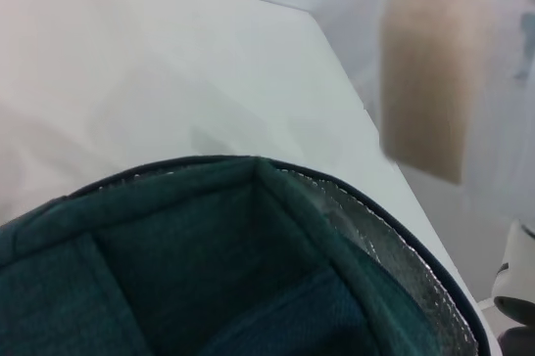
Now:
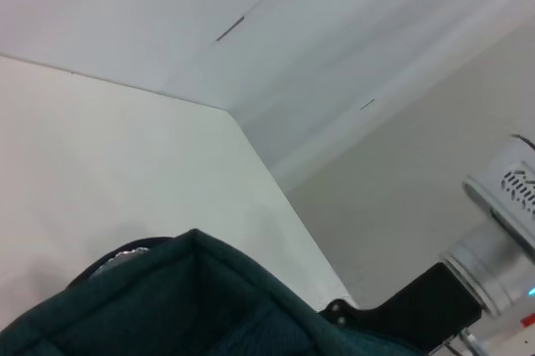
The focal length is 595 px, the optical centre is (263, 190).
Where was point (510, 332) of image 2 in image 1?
out of view
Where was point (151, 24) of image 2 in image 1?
out of view
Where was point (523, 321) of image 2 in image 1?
out of view
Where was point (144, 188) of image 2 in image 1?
[212, 96]
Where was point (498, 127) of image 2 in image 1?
out of view
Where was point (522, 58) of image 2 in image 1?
out of view
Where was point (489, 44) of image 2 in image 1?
out of view
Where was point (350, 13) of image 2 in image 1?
out of view
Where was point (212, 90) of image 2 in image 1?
out of view
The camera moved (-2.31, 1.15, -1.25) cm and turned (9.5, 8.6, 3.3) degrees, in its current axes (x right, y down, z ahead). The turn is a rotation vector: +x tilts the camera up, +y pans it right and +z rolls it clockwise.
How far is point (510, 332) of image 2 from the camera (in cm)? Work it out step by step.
Match in image 1: out of view, so can't triangulate
Estimated depth ≈ 172.2 cm
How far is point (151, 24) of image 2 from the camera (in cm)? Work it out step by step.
Match in image 1: out of view, so can't triangulate
Estimated depth ≈ 61.0 cm
